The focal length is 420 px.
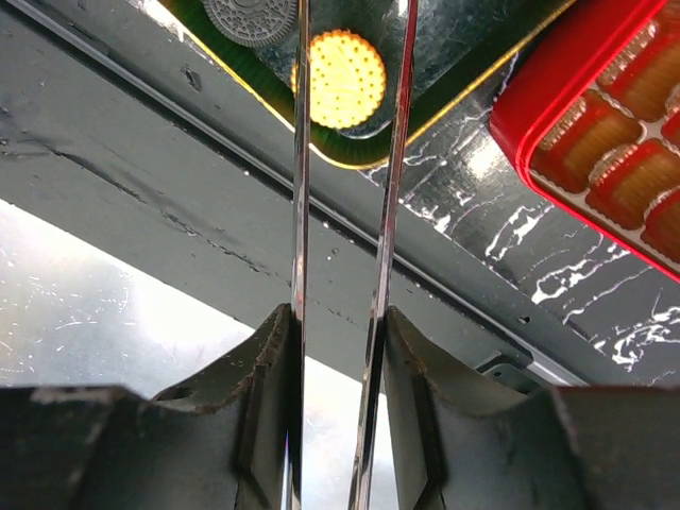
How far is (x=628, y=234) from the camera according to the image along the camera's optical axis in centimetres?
21.8

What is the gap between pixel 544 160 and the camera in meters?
0.223

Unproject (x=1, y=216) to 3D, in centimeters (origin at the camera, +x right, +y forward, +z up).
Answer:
(-23.6, 28.3, 3.0)

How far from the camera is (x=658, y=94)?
193mm

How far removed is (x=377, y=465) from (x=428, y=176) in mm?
360

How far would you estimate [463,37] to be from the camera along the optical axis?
0.685 ft

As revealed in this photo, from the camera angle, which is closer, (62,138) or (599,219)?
(599,219)

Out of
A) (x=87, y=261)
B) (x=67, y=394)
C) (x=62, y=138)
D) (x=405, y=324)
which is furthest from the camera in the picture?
(x=87, y=261)

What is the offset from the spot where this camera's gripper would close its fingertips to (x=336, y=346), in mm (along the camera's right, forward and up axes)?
(-5, 203, -54)

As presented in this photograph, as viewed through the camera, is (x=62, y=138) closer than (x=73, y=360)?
Yes

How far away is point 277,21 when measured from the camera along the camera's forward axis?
0.196m

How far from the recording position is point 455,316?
0.332 m

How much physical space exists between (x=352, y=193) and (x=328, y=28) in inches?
4.13

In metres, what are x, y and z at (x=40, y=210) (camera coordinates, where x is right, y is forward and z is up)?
(-0.204, 0.277, 0.033)

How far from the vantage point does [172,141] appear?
0.821 ft

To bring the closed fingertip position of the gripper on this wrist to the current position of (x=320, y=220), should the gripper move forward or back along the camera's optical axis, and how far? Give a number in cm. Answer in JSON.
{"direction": "forward", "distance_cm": 13.3}

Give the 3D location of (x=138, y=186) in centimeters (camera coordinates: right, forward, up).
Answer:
(-13.3, 26.7, 4.7)

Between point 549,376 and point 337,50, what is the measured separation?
0.328 metres

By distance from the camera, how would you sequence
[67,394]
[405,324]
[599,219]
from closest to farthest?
[67,394] < [405,324] < [599,219]

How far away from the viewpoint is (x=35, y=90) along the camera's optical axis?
0.233m

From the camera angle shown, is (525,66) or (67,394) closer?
(67,394)

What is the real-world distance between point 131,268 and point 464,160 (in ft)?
0.812

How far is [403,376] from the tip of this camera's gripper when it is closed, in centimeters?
6.7

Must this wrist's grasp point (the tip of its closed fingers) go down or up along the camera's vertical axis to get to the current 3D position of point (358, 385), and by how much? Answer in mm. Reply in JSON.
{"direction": "down", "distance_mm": 96}

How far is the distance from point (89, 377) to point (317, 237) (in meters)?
0.276

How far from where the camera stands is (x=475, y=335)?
0.344 meters

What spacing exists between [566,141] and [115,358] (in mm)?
393
